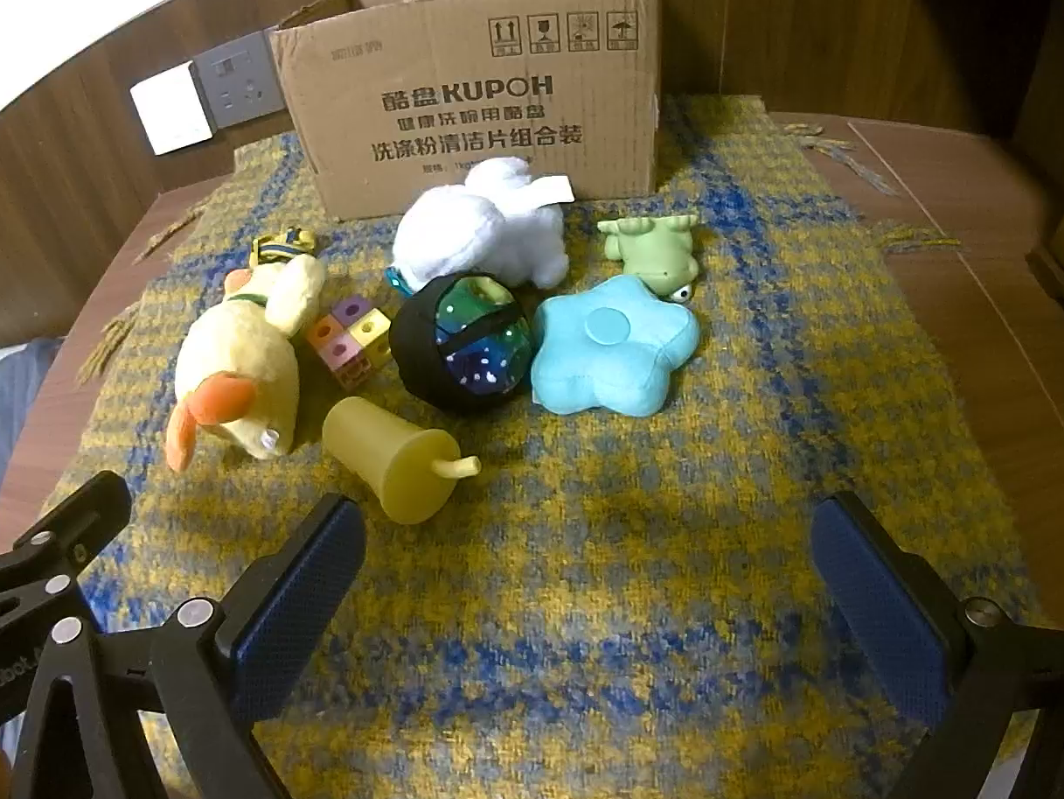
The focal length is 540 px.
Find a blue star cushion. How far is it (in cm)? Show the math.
Location: (615, 353)
Edges: (539, 342), (695, 349)
Apparent size = √((695 − 539)² + (349 − 342)²) = 156 px
Actual size ≈ 7.1 cm
Depth = focal length × actual size ÷ apparent size = 540 × 7.1 ÷ 156 = 24.6 cm
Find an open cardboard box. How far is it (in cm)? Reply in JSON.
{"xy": [475, 91], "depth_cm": 28.6}
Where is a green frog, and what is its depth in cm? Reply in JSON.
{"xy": [654, 253], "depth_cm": 27.4}
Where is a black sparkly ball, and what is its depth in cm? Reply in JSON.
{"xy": [466, 345], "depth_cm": 21.2}
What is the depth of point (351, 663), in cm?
16.8
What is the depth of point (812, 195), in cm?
35.3
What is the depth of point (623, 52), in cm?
27.1
